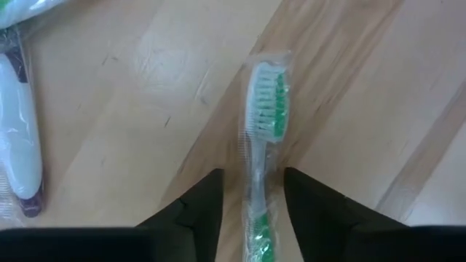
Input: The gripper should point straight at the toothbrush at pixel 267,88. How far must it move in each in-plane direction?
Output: 2 mm to the right; 41 mm up
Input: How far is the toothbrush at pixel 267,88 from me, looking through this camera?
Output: 90 mm
